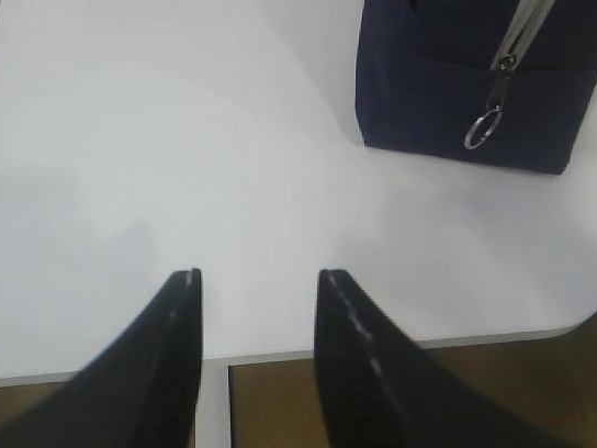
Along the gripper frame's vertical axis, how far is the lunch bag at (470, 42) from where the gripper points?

Up 2.6 cm

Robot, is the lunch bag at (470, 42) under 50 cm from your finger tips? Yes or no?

Yes

